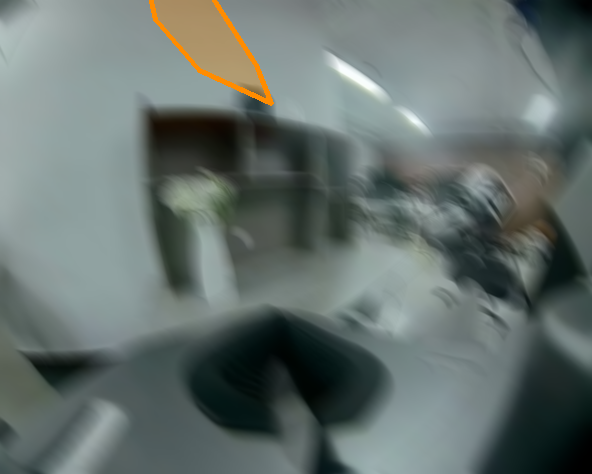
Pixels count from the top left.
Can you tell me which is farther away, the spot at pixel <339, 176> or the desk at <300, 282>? spot at pixel <339, 176>
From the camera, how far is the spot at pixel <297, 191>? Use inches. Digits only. 30.0
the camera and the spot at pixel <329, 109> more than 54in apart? nope
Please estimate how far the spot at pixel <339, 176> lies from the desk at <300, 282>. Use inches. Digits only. 25.1
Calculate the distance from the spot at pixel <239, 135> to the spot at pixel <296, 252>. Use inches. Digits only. 22.3
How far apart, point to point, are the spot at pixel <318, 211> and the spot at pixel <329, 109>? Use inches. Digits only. 25.0
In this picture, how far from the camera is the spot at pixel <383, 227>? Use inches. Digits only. 173.7
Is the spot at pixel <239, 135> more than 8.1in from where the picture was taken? yep
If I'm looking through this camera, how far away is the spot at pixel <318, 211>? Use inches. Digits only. 28.9
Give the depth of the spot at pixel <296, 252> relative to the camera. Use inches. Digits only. 31.9
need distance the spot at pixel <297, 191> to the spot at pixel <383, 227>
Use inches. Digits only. 173.2
